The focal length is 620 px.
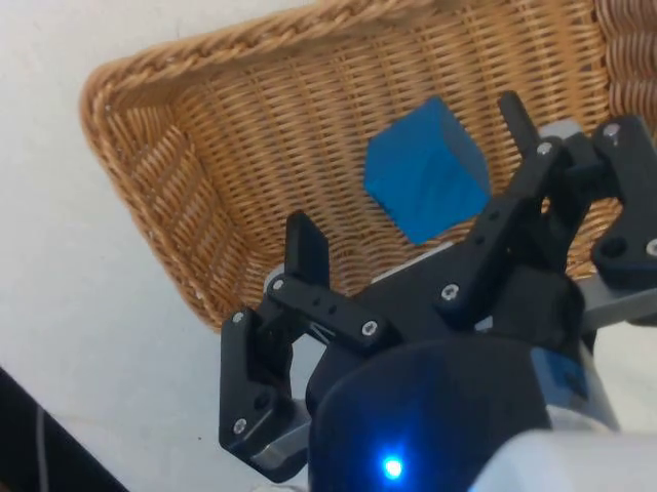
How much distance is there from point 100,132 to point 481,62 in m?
0.205

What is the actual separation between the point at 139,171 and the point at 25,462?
0.478 m

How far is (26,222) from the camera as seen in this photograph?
0.449 m

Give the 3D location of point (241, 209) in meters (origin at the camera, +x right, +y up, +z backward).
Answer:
(-0.058, 0.031, -0.410)

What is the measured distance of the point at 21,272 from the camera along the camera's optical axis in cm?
48.0

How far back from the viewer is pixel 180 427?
58.4cm

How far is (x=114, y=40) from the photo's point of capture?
36.0cm

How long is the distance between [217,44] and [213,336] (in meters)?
0.271

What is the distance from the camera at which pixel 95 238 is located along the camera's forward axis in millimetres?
453

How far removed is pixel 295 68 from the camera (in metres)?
0.347

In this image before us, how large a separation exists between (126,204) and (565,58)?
251mm

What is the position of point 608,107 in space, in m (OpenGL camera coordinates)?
(0.153, 0.083, -0.347)

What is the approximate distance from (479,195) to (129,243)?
25.9 centimetres

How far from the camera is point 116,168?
13.31 inches

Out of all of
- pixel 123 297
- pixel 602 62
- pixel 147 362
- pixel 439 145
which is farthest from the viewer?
pixel 147 362

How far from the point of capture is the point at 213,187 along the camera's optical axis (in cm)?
40.0

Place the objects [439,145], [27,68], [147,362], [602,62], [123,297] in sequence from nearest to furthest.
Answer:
[439,145], [602,62], [27,68], [123,297], [147,362]

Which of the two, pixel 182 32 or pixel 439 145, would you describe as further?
pixel 182 32

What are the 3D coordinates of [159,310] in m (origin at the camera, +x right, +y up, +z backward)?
(-0.134, -0.042, -0.492)

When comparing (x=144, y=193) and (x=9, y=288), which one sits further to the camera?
(x=9, y=288)

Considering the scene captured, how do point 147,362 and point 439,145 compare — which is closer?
point 439,145

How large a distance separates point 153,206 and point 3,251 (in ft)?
0.595

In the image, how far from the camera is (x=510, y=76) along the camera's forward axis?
340mm
